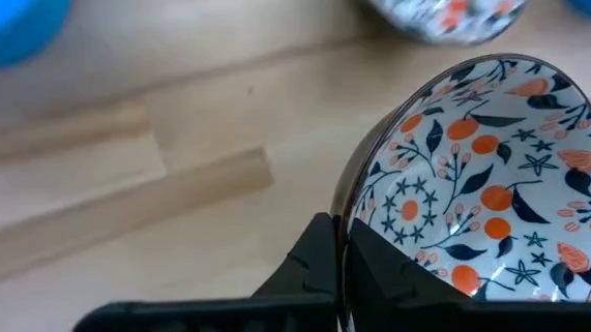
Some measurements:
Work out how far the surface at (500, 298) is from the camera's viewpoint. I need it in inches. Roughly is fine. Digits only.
6
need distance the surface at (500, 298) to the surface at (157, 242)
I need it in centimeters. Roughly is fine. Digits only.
17
